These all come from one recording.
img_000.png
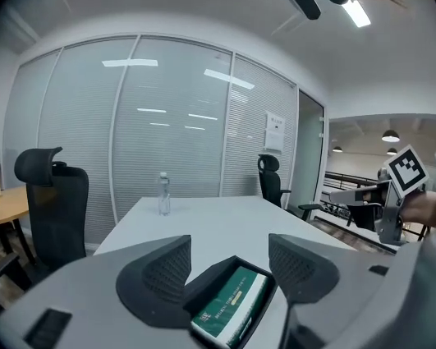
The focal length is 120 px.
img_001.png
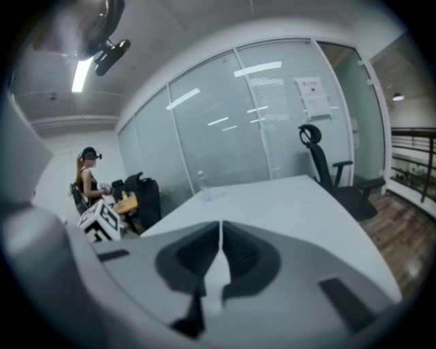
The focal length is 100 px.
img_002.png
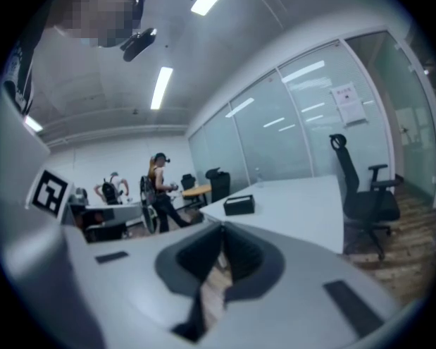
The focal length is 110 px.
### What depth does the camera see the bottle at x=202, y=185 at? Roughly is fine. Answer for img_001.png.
Around 29 inches.

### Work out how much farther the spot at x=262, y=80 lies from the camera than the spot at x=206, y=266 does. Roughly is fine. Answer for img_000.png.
Around 38 inches.

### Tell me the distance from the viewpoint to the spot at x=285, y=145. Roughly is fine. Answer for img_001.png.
Around 38 inches.

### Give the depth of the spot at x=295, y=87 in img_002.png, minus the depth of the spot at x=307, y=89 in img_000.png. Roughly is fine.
-23 inches.

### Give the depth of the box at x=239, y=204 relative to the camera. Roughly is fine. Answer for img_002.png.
Around 26 inches.

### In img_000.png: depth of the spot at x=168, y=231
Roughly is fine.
Around 20 inches.

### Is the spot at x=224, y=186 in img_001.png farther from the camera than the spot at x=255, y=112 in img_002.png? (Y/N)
N.

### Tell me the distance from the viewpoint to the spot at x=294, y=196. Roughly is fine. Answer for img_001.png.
Around 20 inches.

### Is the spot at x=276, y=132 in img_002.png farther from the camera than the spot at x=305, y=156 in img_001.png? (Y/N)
Y.

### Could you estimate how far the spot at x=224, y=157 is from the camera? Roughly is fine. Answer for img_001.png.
Around 48 inches.

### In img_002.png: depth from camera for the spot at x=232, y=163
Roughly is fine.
Around 87 inches.

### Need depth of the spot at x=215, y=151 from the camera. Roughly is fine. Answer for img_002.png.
Around 101 inches.

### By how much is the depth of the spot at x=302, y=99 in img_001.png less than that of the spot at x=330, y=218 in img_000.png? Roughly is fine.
47 inches.

